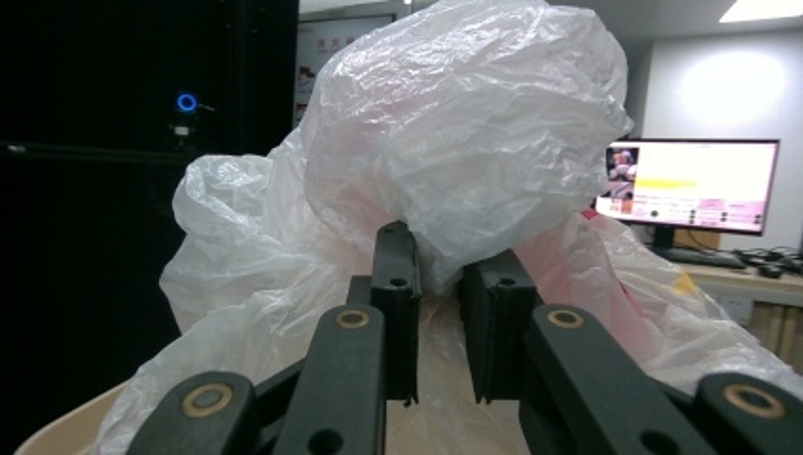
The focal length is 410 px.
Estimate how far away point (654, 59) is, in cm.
271.3
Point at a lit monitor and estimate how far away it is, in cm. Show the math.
Position in the image: (694, 184)
Edges: (686, 228), (687, 141)
Span in pixels = sqrt((687 - 686)^2 + (228 - 141)^2) = 87 px
Real span: about 33.3 cm
Distance = focal length * real span / span in pixels = 410 * 33.3 / 87 = 156.9 cm
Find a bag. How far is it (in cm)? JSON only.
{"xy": [474, 124], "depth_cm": 11.0}
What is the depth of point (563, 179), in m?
0.102
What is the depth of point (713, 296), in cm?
128.8
